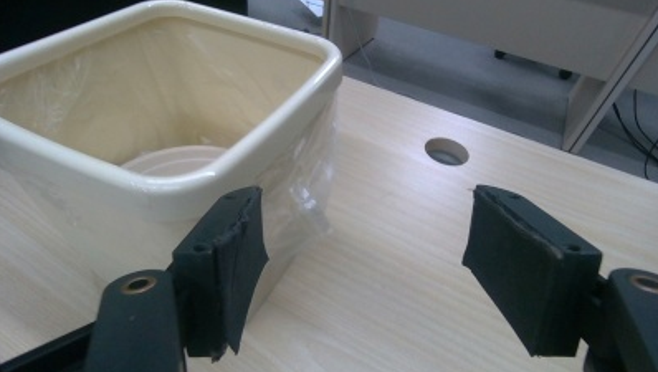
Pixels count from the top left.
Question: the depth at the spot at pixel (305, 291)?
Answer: 0.269 m

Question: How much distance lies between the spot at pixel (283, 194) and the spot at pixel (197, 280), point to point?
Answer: 0.126 m

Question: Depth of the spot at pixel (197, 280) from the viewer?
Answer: 0.068 m

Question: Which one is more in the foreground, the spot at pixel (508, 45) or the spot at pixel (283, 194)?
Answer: the spot at pixel (283, 194)

